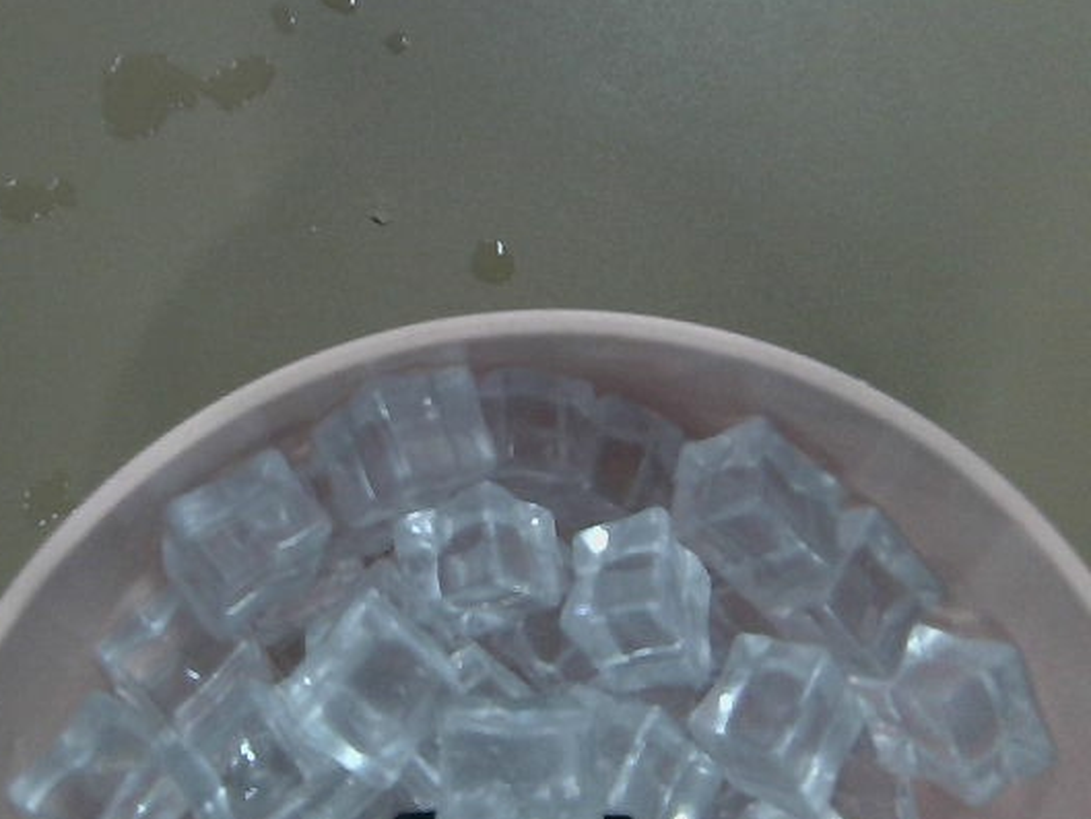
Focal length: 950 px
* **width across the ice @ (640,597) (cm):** 2.5
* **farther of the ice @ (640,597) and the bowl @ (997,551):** ice
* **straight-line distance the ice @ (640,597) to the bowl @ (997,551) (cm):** 5.8
